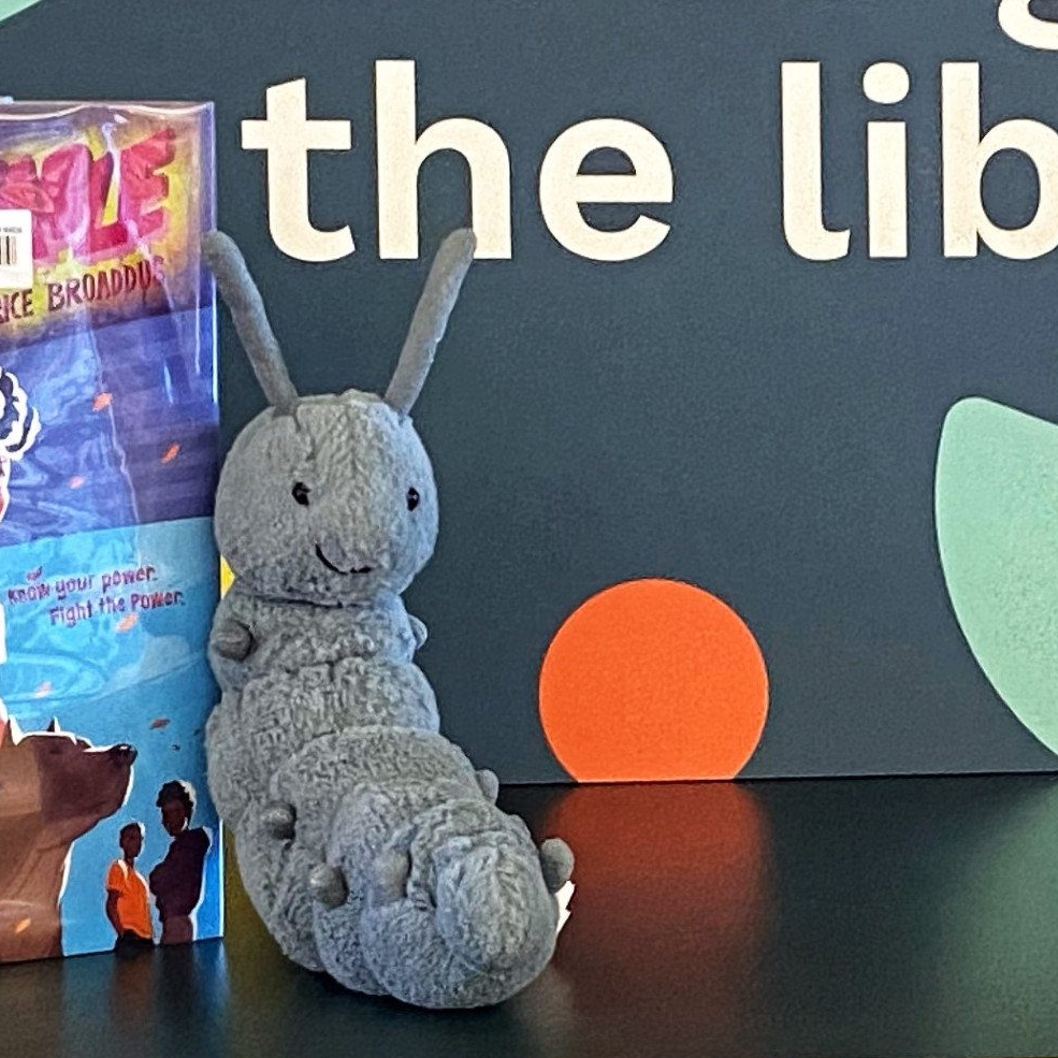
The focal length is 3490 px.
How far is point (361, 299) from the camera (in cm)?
105.1
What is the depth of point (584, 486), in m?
1.060
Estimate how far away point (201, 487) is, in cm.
88.0
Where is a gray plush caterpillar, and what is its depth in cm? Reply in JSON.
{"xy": [358, 692], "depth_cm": 88.0}
